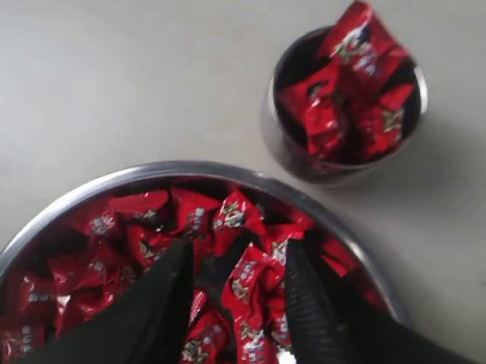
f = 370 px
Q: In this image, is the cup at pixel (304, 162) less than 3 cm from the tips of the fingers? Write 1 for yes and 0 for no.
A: 0
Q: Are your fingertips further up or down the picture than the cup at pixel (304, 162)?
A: down
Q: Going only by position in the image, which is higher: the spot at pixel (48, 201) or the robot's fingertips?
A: the spot at pixel (48, 201)
